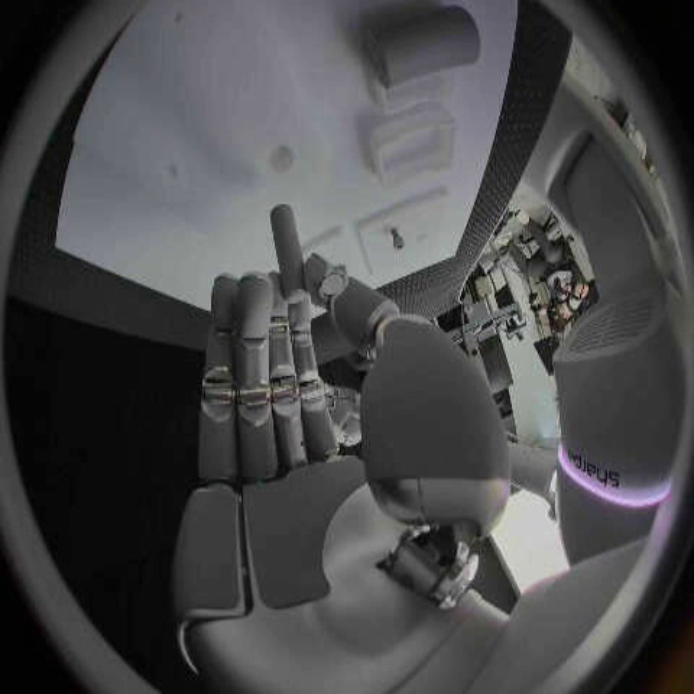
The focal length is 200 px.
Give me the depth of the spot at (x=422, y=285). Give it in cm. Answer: 40.4 cm
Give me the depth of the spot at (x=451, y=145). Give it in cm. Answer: 12.3 cm
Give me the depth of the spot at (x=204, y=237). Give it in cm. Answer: 14.0 cm
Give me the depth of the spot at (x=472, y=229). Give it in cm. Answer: 25.3 cm
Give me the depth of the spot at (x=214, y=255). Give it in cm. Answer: 16.3 cm
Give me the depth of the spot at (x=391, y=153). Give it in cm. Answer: 12.6 cm
